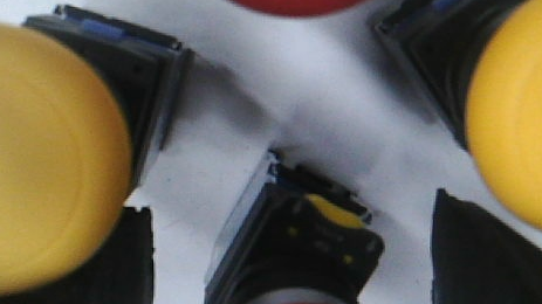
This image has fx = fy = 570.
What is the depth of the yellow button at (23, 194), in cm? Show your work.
Real size ≈ 3.6 cm
Edges: (23, 28), (23, 289)
Size in pixels = 289 - 28 = 261 px
Depth = focal length × real size / size in pixels = 570 × 3.6 / 261 = 7.9 cm
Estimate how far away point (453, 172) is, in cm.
16.1
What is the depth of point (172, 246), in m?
0.163
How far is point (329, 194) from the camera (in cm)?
13.8
